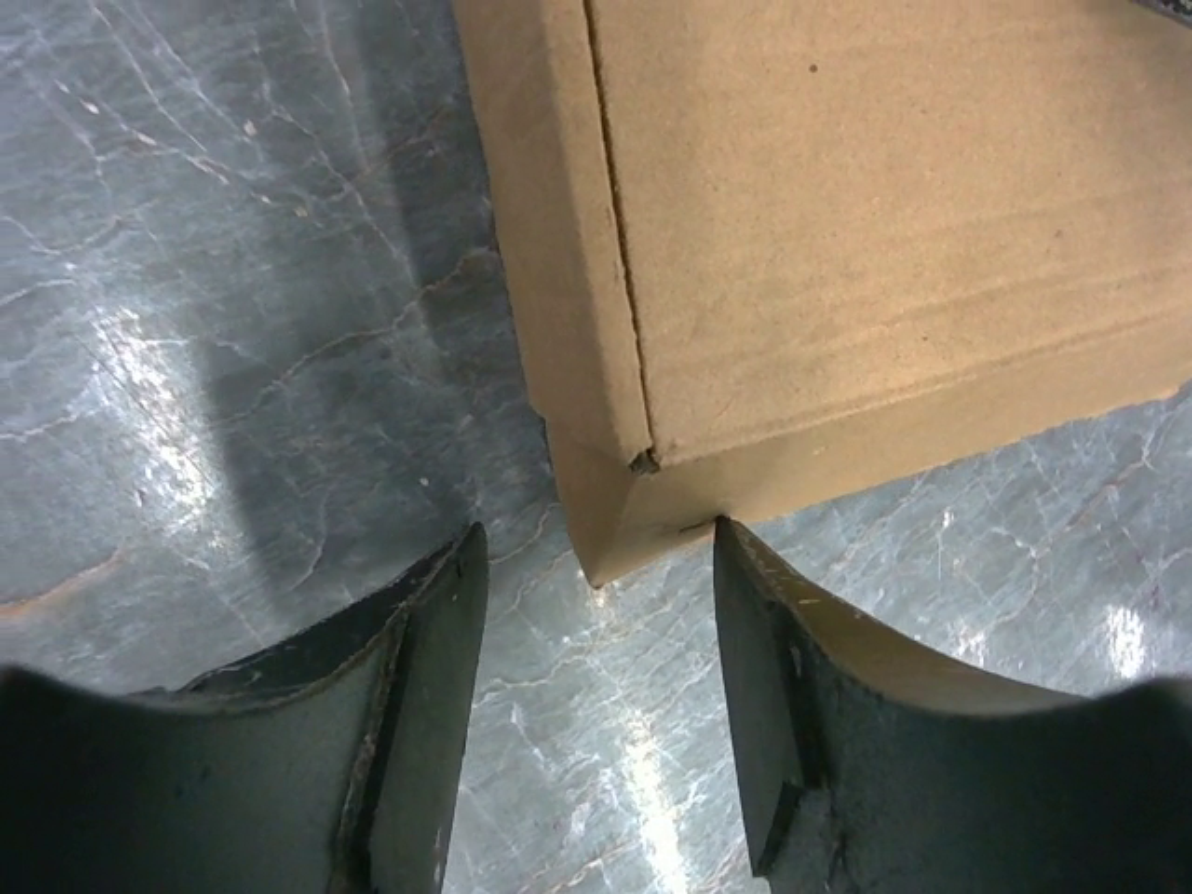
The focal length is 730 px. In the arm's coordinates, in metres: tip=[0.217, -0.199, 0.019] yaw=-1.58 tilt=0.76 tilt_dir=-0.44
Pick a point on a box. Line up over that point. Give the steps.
Box: pixel (829, 250)
Spot straight below the gripper: (596, 544)
Offset right in the picture ≈ 0.021 m
Offset up in the picture ≈ 0.055 m
Picture right, in the arm's axes = (cos(yaw), sin(yaw)) = (cos(-1.58), sin(-1.58)) = (-0.009, -1.000)
Picture up, in the arm's axes = (-sin(yaw), cos(yaw)) = (1.000, -0.009)
Move = offset right * picture right + offset up * picture up = 0.021 * (-0.009, -1.000) + 0.055 * (1.000, -0.009) = (0.055, -0.021) m
Goal = tip + move = (0.217, -0.199) + (0.055, -0.021) = (0.272, -0.220) m
Length of the move = sqrt(0.055^2 + (-0.021)^2) = 0.059 m
Already lined up (within 0.02 m)? 0.059 >= 0.02, so no
